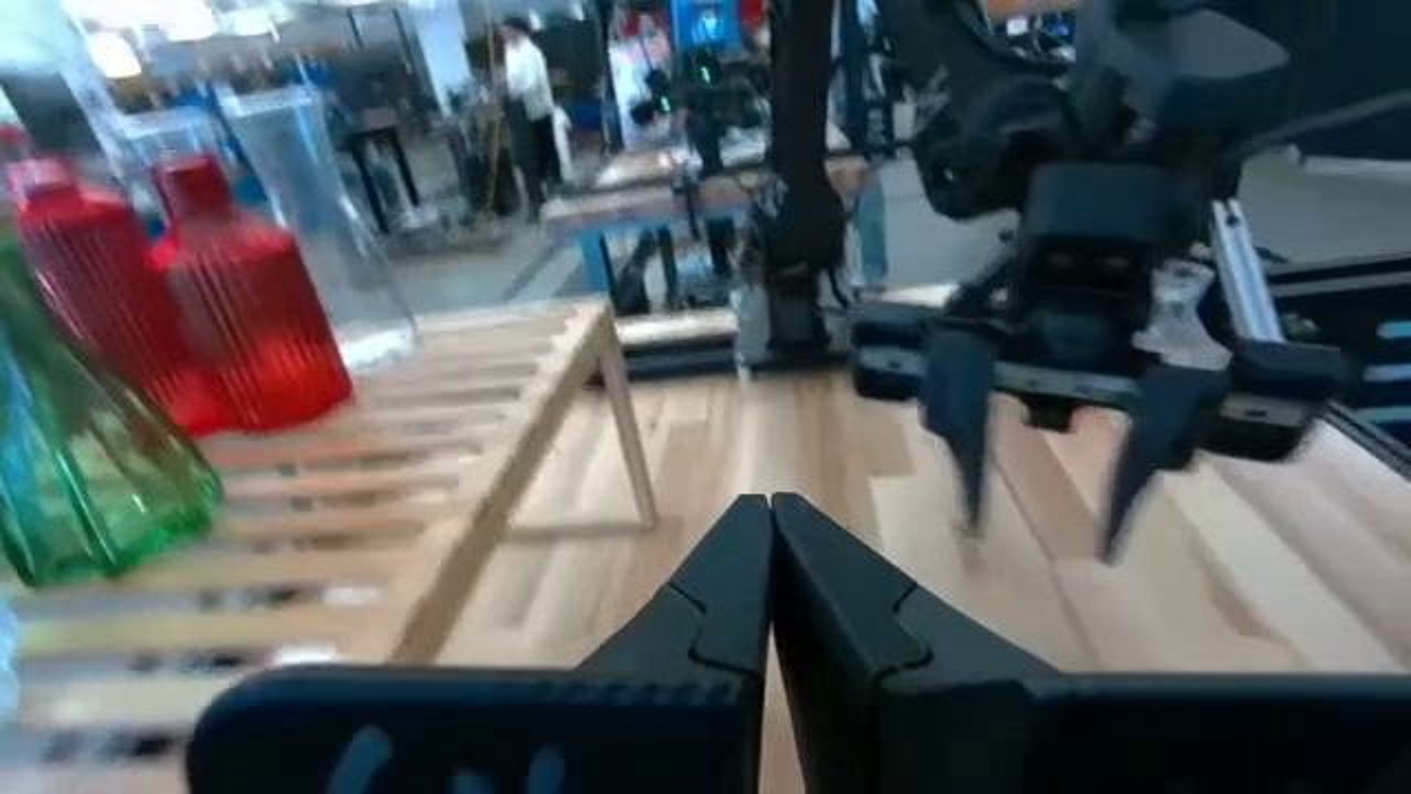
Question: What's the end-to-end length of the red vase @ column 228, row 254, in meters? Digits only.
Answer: 0.121

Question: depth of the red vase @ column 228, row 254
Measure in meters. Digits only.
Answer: 0.309

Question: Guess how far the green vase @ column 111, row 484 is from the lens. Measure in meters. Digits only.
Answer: 0.247

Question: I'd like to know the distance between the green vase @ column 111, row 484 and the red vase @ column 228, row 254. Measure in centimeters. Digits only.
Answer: 11.2

